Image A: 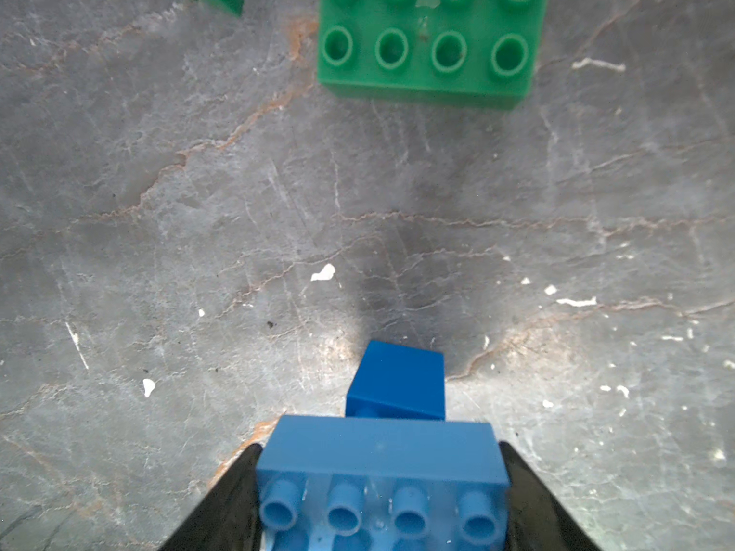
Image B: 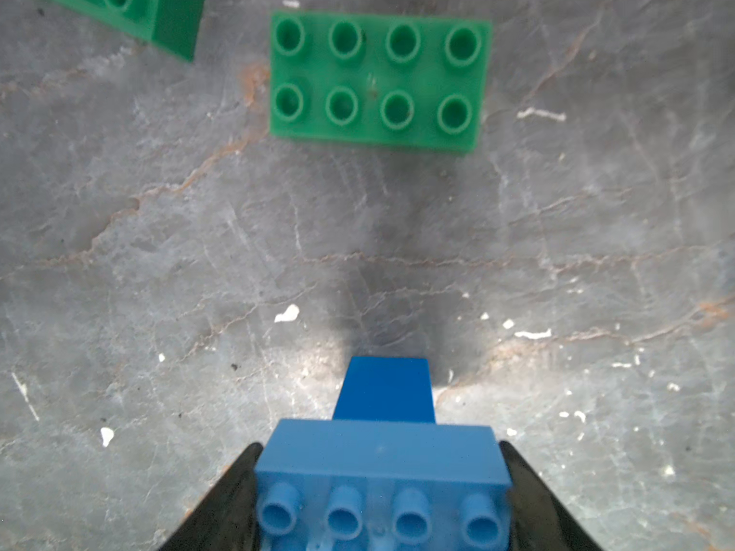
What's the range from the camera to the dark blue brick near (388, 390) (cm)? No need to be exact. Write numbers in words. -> eleven centimetres
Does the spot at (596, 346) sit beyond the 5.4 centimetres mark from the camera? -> yes
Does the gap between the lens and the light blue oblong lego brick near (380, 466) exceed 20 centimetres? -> no
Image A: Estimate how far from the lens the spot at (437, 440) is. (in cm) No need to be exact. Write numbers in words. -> nine centimetres
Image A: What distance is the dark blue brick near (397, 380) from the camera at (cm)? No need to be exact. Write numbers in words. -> twelve centimetres
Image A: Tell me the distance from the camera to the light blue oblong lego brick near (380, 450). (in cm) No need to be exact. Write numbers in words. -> eight centimetres
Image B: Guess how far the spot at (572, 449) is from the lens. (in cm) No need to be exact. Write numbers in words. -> thirteen centimetres
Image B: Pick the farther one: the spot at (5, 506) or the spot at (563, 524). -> the spot at (5, 506)
